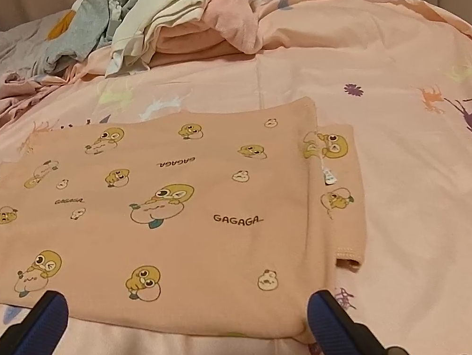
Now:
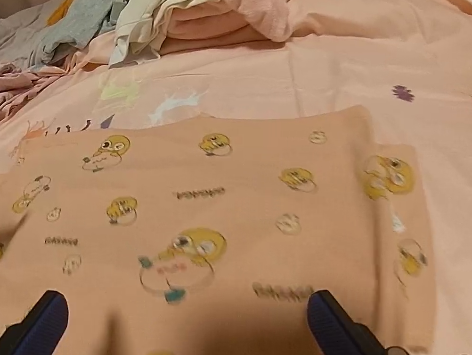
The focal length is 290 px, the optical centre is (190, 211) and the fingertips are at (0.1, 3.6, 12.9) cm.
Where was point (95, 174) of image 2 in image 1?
[96, 156]
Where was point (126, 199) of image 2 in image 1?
[121, 170]
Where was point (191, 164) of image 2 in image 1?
[171, 145]
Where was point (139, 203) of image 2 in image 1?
[131, 172]
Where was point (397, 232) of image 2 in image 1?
[330, 184]
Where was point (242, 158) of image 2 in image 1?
[211, 140]
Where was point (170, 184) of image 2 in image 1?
[155, 158]
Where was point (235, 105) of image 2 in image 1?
[210, 105]
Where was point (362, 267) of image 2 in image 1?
[297, 202]
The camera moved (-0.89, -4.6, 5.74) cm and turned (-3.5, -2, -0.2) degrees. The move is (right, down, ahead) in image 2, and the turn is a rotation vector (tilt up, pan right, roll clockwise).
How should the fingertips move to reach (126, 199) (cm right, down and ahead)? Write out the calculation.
Same point in image 1: (121, 170)
Lens distortion: small
Without the rotation = (121, 170) rotated by (3.5, 2, 0.2) degrees = (131, 152)
Parallax in y = 152 - 199 = -47 px
Pixels from centre = 152 - 211 = -59 px
Depth = (focal length * move down - pixels from centre * move ahead) / parallax = (290 * (-4.6) - (-59) * 5.74) / (-47) = (-1334 - (-338.66)) / (-47) = -995.34 / (-47) = 21.2 cm
Right of the camera = (x - centre x) * depth / focal length = (126 - 190) * 21.2 / 290 = -4.7 cm
Down from the camera = (y - centre y) * depth / focal length = (199 - 211) * 21.2 / 290 = -0.9 cm
Offset = (right, down, depth) - fingertips = (-4.7, -0.9, 21.2) - (0.1, 3.6, 12.9) = (-4.8, -4.5, 8.3) cm
If I closed now, would that point be between the fingertips? no
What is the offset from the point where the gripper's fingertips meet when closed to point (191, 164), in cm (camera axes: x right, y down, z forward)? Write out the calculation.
Same point in image 1: (171, 145)
Lens distortion: small
Without the rotation = (171, 145) rotated by (3.5, 2, 0.2) degrees = (181, 126)
Parallax in y = 126 - 164 = -38 px
Pixels from centre = 126 - 211 = -85 px
Depth = (focal length * move down - pixels from centre * move ahead) / parallax = (290 * (-4.6) - (-85) * 5.74) / (-38) = (-1334 - (-487.9)) / (-38) = -846.1 / (-38) = 22.3 cm
Right of the camera = (x - centre x) * depth / focal length = (191 - 190) * 22.3 / 290 = 0.1 cm
Down from the camera = (y - centre y) * depth / focal length = (164 - 211) * 22.3 / 290 = -3.6 cm
Offset = (right, down, depth) - fingertips = (0.1, -3.6, 22.3) - (0.1, 3.6, 12.9) = (0.0, -7.2, 9.4) cm
If I closed now, would that point be between the fingertips? no
